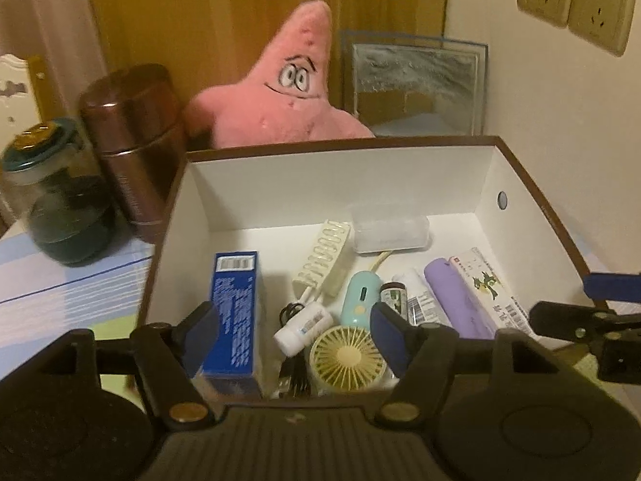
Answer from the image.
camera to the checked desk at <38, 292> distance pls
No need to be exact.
369 mm
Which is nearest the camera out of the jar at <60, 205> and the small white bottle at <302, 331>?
the small white bottle
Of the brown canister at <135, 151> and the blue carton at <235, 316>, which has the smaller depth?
the blue carton
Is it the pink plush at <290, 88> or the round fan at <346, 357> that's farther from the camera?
the pink plush
